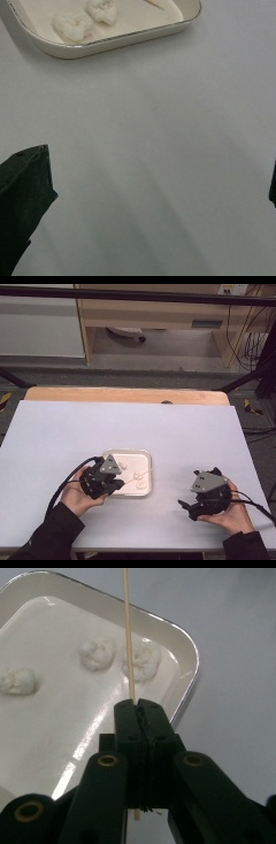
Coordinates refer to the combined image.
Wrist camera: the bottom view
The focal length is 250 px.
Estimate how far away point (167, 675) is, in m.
0.168
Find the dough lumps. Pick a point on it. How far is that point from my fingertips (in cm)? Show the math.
Where the fingertips would meet: pixel (133, 720), depth ≈ 11.2 cm
Dough lumps: pixel (97, 654), depth ≈ 16.3 cm
Forward = object depth - fingertip depth = 16.3 - 11.2 = 5.1 cm
Right of the fingertips ≈ -1.9 cm
Down from the fingertips ≈ -4.0 cm
Distance = sqrt(forward^2 + right^2 + down^2) = sqrt(5.1^2 + (-1.9)^2 + (-4.0)^2) = 6.8 cm
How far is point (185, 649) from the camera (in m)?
0.164
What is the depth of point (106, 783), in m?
0.063
